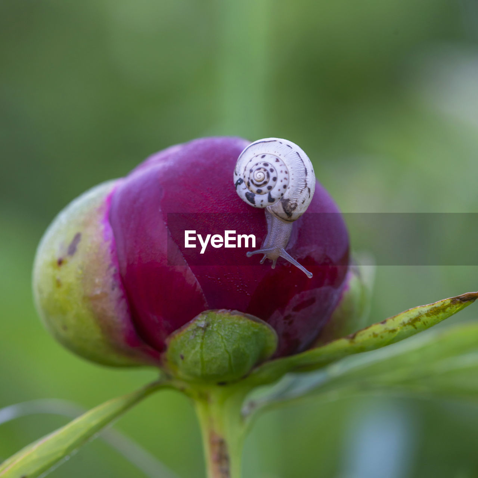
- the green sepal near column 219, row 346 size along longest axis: 12 mm
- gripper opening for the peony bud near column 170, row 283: 33 mm
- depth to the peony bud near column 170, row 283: 93 mm
